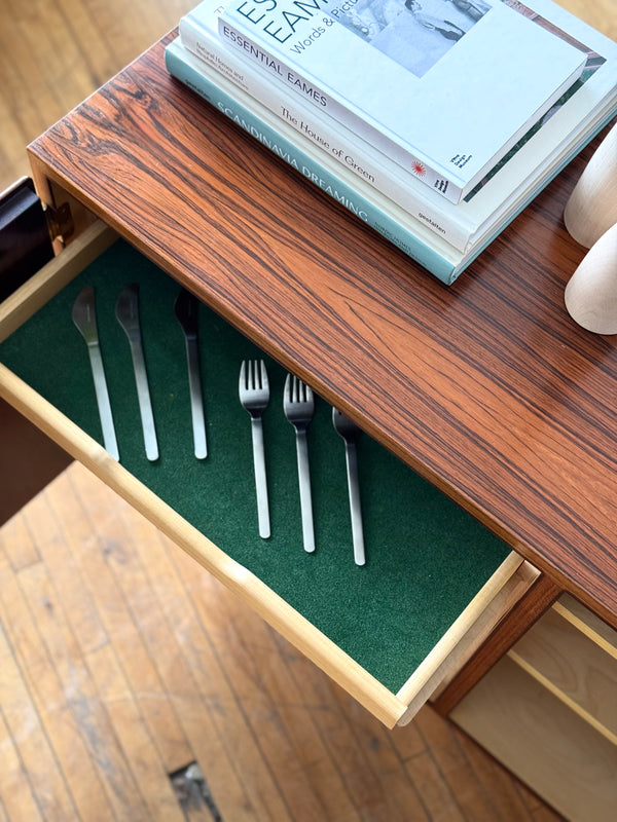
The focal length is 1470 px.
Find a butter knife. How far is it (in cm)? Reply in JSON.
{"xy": [138, 363], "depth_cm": 144.6}
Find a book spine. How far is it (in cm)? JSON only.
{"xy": [311, 169], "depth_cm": 134.4}
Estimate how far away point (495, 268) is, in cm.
134.0
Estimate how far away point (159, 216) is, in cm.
134.4
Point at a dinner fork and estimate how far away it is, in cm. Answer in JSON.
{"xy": [255, 409], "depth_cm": 142.9}
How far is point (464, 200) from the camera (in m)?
1.290
